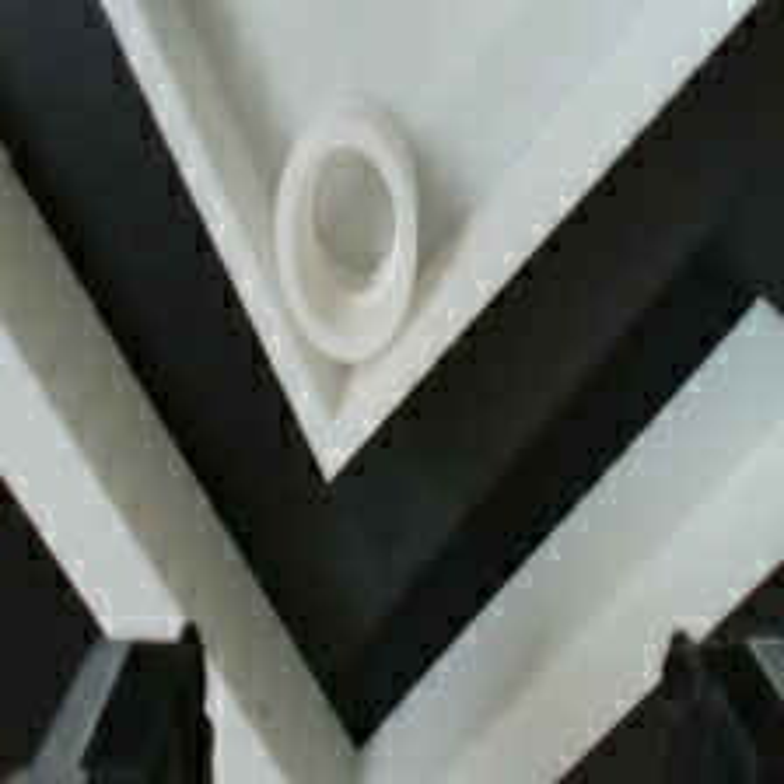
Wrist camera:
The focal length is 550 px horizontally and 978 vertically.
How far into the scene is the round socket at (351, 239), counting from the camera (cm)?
The round socket at (351, 239) sits about 15.5 cm away.
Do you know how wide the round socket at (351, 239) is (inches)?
The round socket at (351, 239): about 1.4 in.
